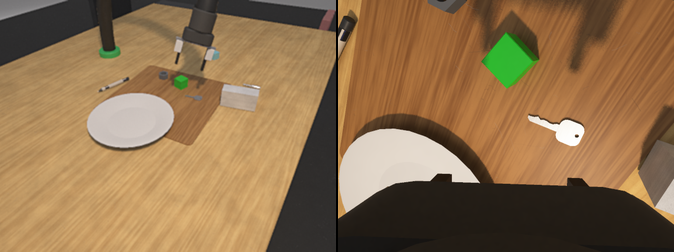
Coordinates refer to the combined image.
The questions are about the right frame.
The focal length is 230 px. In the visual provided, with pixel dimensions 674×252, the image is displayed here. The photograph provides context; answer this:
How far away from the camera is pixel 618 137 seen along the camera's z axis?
215 millimetres

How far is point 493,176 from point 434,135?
87 millimetres

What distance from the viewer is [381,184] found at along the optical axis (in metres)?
0.32

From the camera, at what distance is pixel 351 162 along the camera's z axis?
1.004 ft

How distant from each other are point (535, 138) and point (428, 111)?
5.03 inches

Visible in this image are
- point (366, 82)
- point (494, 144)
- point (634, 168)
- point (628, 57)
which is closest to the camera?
point (628, 57)

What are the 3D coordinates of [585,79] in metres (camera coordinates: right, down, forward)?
(0.073, -0.042, 0.208)

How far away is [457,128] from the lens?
10.39 inches

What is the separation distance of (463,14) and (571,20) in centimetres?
10.1

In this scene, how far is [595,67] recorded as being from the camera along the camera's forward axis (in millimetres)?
203

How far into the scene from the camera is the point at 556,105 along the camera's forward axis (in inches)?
8.79

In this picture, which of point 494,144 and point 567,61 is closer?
point 567,61

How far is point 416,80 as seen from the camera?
0.855 feet

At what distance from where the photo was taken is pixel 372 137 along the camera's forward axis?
280 mm

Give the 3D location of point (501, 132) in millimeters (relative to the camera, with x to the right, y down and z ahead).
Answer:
(-5, 7, 249)

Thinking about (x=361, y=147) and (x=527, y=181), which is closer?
(x=527, y=181)

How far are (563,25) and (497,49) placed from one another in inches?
2.46
